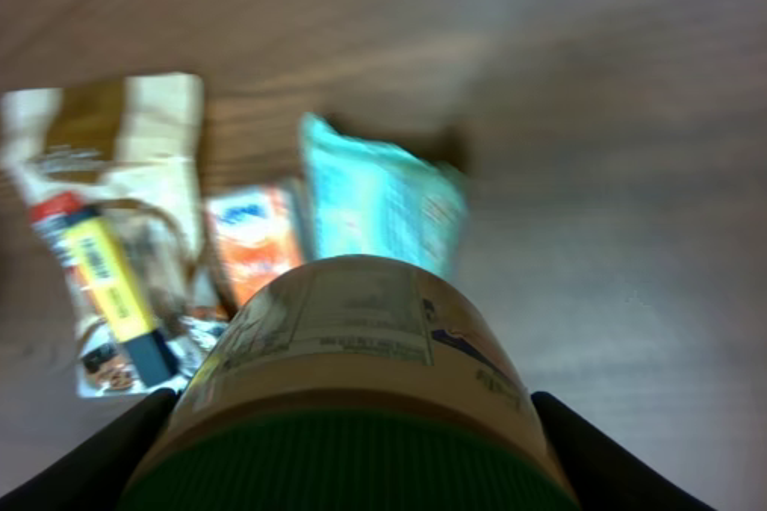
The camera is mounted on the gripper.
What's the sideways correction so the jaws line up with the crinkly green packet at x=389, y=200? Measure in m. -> I'd say 0.014 m right.
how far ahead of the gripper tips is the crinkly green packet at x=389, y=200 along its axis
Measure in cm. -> 13.5 cm ahead.
